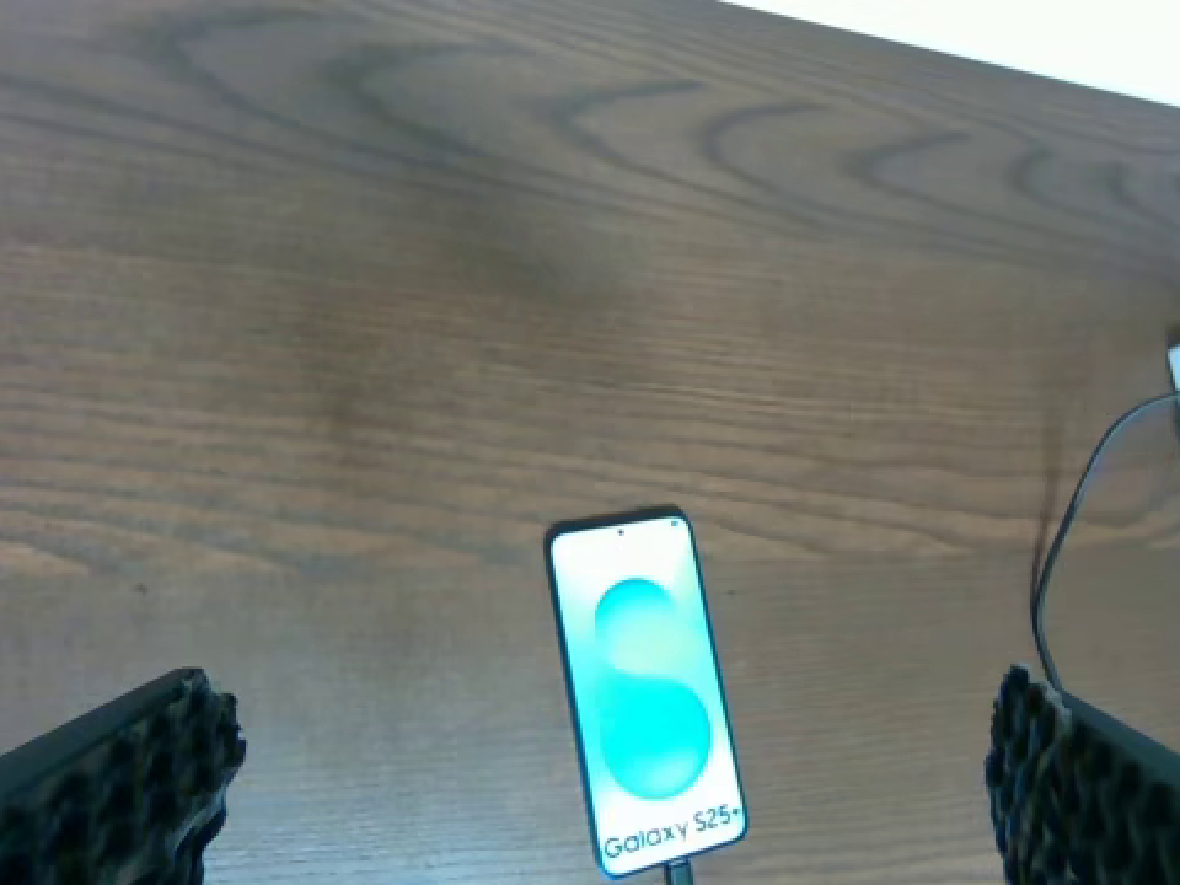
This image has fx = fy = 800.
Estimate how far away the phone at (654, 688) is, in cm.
38.9
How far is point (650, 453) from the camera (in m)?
0.414
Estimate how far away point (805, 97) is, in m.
0.507
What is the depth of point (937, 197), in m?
0.525
